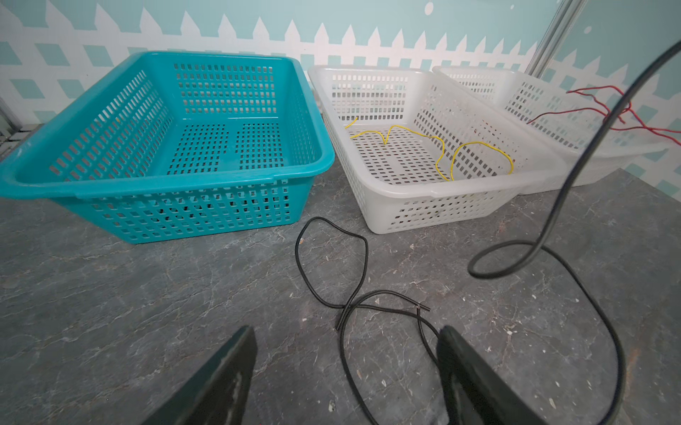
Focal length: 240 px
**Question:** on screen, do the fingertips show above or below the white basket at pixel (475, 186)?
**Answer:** below

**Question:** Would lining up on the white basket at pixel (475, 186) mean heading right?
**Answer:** yes

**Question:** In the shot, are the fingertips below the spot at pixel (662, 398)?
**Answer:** no

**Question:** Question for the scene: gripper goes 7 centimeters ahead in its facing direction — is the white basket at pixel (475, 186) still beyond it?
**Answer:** yes

